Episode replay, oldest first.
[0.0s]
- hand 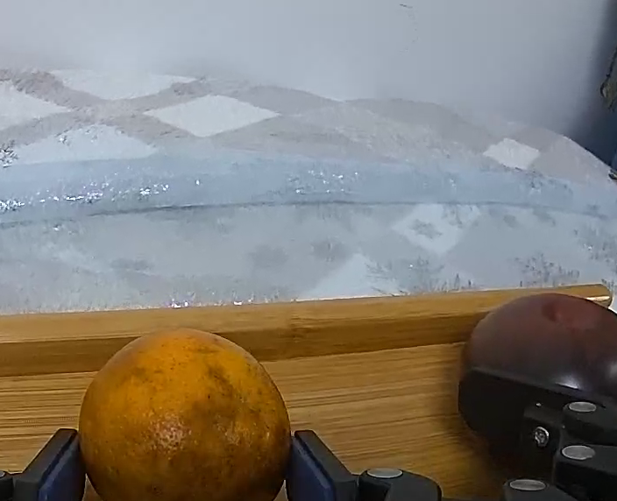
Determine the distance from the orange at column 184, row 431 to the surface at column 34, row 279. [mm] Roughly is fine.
About 142 mm.
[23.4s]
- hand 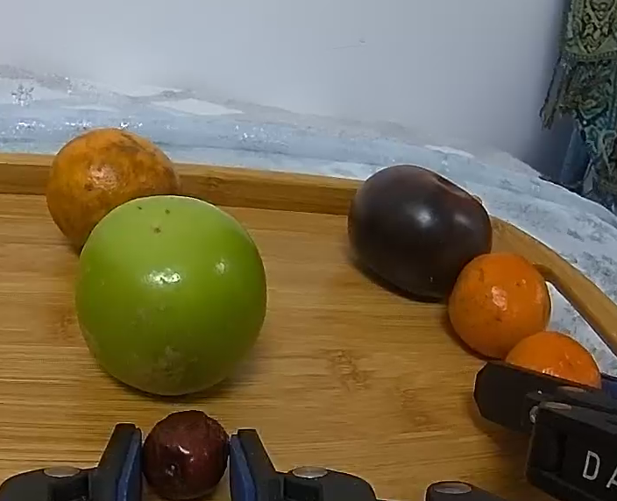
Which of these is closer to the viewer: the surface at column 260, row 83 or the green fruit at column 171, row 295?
The green fruit at column 171, row 295.
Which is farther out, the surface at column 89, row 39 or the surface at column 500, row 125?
The surface at column 500, row 125.
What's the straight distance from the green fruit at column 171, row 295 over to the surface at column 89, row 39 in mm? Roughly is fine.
About 493 mm.
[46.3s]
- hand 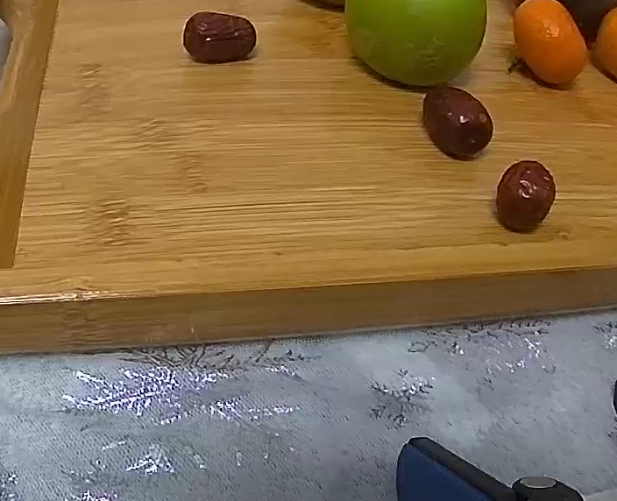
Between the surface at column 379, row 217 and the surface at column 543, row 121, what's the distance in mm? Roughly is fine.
About 109 mm.
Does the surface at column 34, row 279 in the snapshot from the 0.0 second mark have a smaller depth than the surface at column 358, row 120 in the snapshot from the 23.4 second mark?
Yep.
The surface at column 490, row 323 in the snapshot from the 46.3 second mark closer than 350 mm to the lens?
Yep.
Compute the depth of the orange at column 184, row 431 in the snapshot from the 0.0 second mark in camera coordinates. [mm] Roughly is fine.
About 127 mm.
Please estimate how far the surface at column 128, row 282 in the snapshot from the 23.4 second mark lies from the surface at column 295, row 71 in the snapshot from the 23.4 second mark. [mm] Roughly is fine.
About 524 mm.
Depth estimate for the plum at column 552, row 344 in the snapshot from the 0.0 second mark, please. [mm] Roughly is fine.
About 192 mm.
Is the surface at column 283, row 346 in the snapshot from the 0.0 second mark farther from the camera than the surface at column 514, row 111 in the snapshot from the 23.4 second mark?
Nope.
